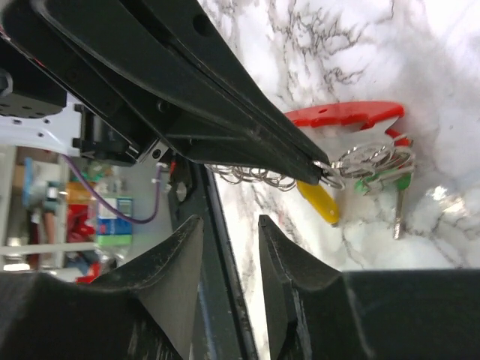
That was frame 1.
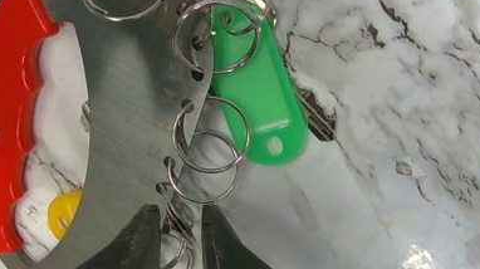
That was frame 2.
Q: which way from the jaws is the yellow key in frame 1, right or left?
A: Right.
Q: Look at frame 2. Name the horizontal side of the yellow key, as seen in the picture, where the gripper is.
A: Right.
